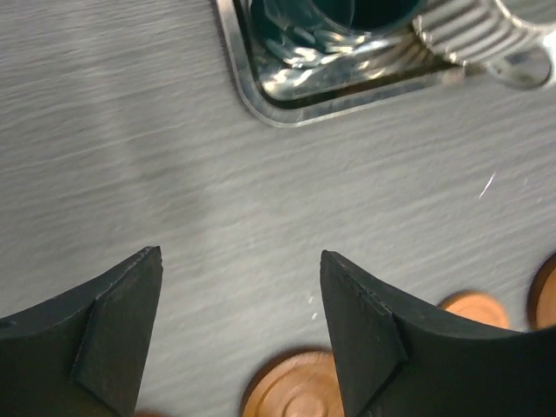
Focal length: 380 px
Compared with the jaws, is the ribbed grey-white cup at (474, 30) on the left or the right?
Right
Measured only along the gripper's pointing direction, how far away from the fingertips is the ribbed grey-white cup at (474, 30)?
0.156 metres
